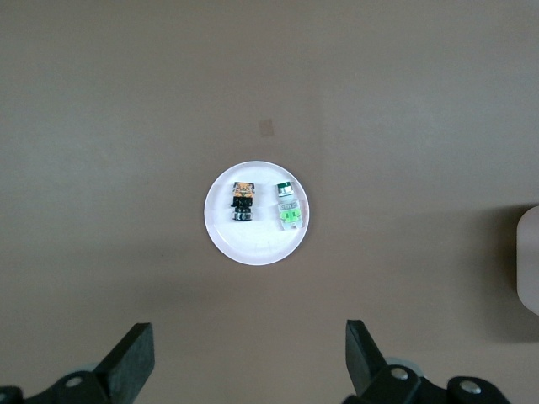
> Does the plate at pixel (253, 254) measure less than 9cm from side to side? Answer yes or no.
no
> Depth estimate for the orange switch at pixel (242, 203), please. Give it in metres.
about 0.567m
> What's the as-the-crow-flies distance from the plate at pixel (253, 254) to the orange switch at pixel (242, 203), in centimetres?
about 9.8cm
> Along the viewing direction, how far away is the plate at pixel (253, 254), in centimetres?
about 59.5cm
